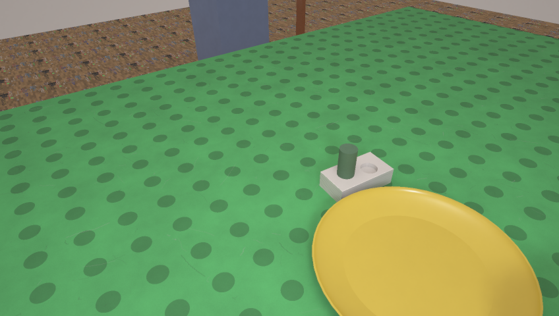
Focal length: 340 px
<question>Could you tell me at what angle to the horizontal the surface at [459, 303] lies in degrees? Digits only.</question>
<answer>0</answer>
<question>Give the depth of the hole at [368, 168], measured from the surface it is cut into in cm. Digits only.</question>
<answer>0.6</answer>
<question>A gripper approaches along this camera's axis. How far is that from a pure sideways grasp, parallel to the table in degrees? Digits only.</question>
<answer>37</answer>
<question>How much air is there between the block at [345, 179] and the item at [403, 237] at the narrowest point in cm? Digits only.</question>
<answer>0.5</answer>
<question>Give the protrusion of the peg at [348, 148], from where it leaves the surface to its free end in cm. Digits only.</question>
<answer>3.6</answer>
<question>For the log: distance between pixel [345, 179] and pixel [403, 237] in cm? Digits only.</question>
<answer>8.9</answer>
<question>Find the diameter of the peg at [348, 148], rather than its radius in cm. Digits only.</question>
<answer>2.1</answer>
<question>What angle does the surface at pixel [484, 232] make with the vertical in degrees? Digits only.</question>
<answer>62</answer>
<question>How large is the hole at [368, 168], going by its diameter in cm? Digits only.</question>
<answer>2.1</answer>
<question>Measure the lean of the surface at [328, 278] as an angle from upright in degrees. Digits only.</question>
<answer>64</answer>
